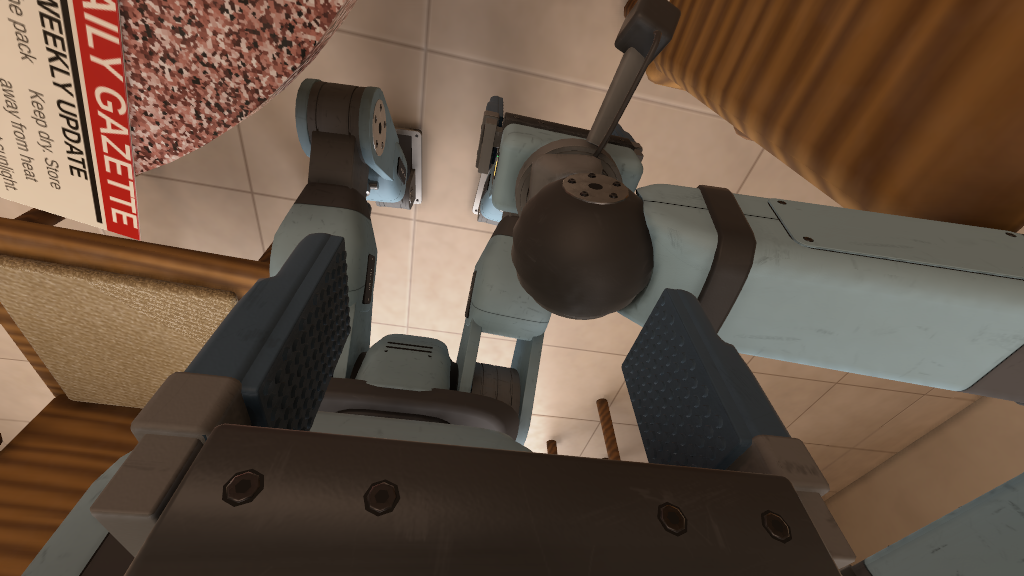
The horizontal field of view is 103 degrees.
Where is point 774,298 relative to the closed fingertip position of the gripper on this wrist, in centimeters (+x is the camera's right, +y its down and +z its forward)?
(12.0, -0.2, 5.2)

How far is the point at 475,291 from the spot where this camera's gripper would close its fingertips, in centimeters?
54.8

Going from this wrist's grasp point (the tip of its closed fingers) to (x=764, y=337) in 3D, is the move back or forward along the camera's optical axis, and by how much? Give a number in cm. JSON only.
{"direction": "forward", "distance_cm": 6.6}

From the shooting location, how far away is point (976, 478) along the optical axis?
200.8 cm

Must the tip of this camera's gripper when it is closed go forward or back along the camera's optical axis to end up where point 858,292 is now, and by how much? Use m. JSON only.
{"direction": "forward", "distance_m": 0.043}

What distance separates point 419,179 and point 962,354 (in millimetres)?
1210

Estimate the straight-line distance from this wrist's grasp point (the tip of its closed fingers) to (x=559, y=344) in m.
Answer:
1.636

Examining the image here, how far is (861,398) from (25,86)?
2.833 metres

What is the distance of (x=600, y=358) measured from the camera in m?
1.799

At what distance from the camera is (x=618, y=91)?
23.5 cm

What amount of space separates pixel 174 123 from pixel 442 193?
87.7 cm

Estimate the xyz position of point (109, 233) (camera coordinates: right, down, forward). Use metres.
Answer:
(-1.333, -0.180, 1.360)

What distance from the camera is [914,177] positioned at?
8.99 inches

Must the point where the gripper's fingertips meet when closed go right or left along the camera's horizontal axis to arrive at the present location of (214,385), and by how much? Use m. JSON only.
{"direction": "left", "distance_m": 0.047}

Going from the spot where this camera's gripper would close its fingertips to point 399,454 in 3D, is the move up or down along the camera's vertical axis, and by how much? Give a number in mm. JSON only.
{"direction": "down", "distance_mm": 18}

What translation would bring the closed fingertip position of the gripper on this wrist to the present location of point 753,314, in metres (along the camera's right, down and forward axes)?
(0.115, 0.005, 0.059)

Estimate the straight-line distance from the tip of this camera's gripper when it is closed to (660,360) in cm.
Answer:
5.0

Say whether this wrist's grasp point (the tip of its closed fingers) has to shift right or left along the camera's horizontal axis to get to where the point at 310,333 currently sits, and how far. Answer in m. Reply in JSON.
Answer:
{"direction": "left", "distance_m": 0.044}

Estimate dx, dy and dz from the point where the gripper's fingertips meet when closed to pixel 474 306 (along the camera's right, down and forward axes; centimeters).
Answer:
(-5.8, 2.3, 54.1)

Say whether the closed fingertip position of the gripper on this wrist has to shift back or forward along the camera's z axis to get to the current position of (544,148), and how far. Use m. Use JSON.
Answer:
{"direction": "forward", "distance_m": 0.121}
